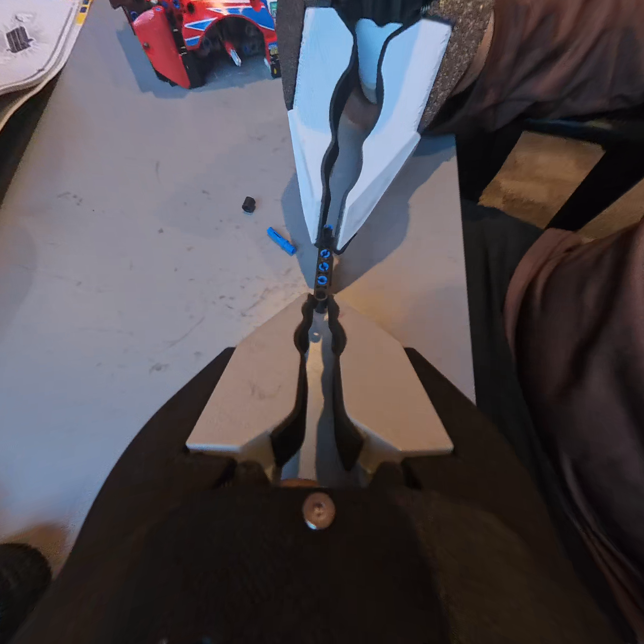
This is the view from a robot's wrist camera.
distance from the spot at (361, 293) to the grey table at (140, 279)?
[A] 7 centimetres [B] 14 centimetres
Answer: B
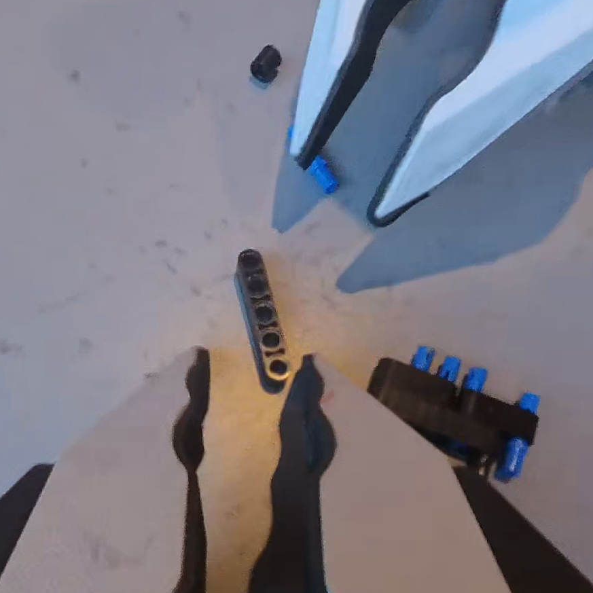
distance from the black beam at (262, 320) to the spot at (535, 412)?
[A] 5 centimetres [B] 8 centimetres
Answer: B
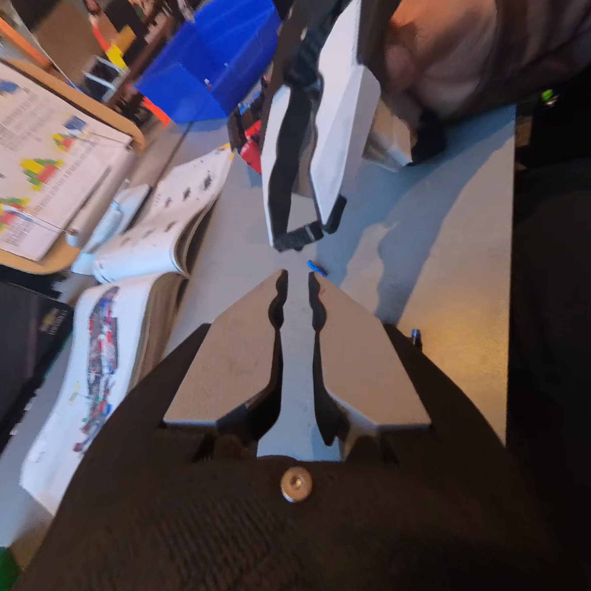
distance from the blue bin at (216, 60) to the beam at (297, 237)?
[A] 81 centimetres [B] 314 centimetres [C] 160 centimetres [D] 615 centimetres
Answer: A
